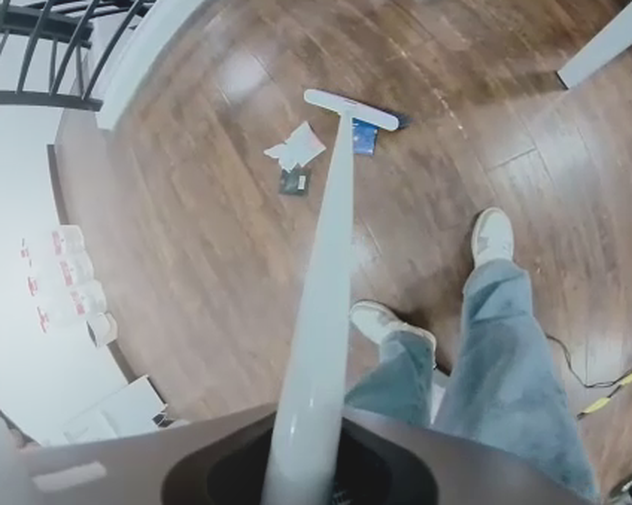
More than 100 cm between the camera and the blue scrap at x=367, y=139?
Nope.
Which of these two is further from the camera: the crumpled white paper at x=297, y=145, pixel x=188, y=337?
Pixel x=188, y=337 is further away.
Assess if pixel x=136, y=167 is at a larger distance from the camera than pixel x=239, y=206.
Yep.
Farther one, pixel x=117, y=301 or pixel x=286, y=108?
Probably pixel x=117, y=301.
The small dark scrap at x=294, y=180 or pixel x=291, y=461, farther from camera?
I'd go with the small dark scrap at x=294, y=180.
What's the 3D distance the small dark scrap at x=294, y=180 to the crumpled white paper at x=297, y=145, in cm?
Roughly 10.6 cm in a straight line.
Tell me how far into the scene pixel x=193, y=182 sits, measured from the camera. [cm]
Its depth is about 80.7 cm.
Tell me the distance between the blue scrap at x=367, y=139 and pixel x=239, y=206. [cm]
The distance is about 45.2 cm.
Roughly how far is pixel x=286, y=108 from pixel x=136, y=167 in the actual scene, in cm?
My estimate is 85.2 cm.
